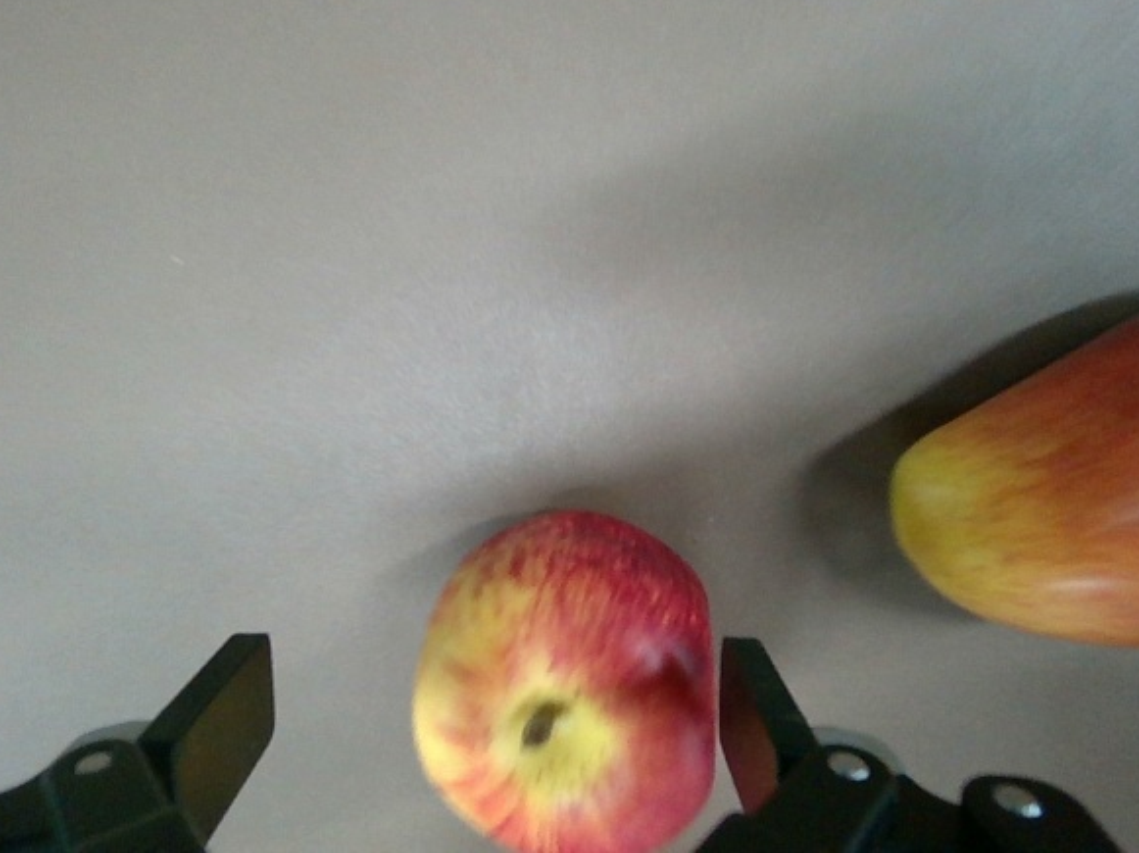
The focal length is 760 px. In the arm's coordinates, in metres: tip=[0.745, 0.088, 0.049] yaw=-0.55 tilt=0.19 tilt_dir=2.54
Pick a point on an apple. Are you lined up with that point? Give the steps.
Apple: at (567, 683)
Going straight down, the gripper lands at: (495, 678)
Gap right in the picture ≈ 0.017 m
Gap up in the picture ≈ 0.006 m
Picture right, in the arm's axes = (cos(yaw), sin(yaw)) = (cos(-0.55), sin(-0.55)) = (0.853, -0.523)
Picture up, in the arm's axes = (-sin(yaw), cos(yaw)) = (0.523, 0.853)
Move = gap right * picture right + gap up * picture up = 0.017 * (0.853, -0.523) + 0.006 * (0.523, 0.853) = (0.018, -0.004) m
Target = tip + move = (0.745, 0.088) + (0.018, -0.004) = (0.763, 0.084) m
Distance to move = sqrt(0.018^2 + (-0.004)^2) = 0.018 m
Lined up (within 0.02 m)? 0.018 < 0.02, so yes
